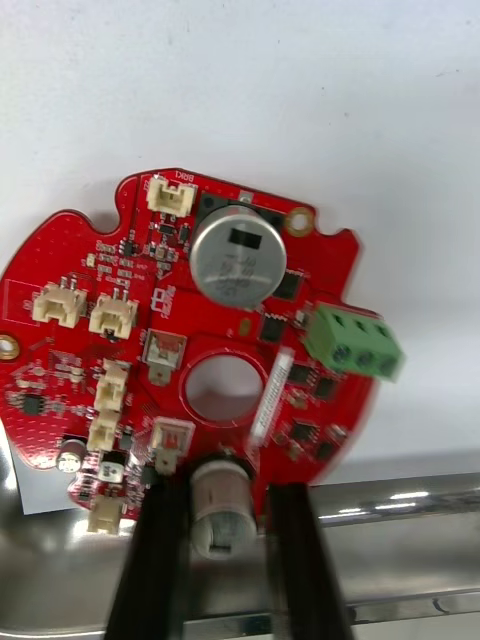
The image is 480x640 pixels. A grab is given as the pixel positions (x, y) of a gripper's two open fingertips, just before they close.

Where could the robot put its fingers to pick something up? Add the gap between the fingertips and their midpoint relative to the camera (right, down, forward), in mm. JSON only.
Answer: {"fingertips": [[147, 298], [320, 205]], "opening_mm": 41, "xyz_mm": [0, -12, 82]}

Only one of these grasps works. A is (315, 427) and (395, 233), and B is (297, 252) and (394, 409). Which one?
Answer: A

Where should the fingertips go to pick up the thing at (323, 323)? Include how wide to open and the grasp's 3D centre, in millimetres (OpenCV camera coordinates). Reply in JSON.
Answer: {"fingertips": [[324, 395], [375, 276]], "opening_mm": 32, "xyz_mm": [28, 7, 93]}

